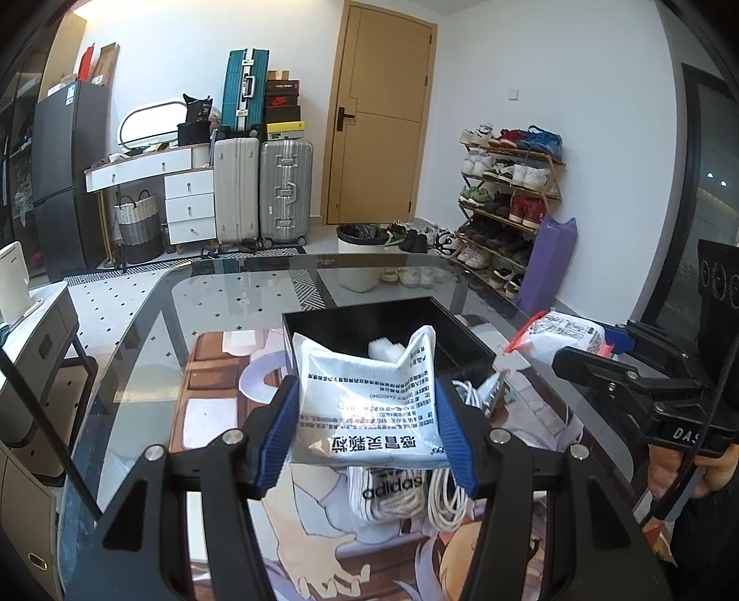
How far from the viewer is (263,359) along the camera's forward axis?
1.010 ft

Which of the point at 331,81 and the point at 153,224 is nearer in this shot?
the point at 153,224

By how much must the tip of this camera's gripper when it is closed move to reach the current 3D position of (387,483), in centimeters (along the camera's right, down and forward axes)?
(1.4, 8.4, 3.5)

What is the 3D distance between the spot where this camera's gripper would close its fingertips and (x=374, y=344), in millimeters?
180

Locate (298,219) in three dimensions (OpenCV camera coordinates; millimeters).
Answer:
(-464, -589, 1796)

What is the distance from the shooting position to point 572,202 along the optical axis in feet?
3.925

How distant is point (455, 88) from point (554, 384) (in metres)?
2.467

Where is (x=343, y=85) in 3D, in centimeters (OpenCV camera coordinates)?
(-19.8, -178.8, 176.8)

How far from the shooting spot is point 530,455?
6.4 cm

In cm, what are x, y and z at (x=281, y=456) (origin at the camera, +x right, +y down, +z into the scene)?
(-2.8, 4.8, 7.9)

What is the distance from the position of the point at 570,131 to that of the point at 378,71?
63.49 inches

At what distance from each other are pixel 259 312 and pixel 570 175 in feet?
5.477

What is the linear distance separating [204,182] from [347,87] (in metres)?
1.361

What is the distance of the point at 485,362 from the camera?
23.9cm

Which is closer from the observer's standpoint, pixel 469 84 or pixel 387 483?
pixel 387 483

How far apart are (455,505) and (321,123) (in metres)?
2.409

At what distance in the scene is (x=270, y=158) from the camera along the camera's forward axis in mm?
1514

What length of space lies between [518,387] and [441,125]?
2.460m

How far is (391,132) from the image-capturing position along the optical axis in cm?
214.6

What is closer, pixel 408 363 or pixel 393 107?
pixel 408 363

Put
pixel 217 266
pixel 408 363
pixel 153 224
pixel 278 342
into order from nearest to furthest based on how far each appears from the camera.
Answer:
1. pixel 408 363
2. pixel 278 342
3. pixel 217 266
4. pixel 153 224

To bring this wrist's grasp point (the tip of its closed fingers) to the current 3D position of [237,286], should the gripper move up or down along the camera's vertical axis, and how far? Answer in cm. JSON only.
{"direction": "up", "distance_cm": 7.2}

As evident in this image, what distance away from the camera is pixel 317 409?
110 millimetres

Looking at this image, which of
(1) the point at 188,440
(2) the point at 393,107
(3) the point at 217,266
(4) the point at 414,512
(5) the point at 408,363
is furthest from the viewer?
(2) the point at 393,107

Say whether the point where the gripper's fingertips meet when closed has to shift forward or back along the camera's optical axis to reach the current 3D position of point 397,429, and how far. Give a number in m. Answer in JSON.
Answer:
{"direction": "back", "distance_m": 0.021}

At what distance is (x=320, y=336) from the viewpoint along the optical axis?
287 mm

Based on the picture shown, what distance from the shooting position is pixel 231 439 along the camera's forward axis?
0.070 m
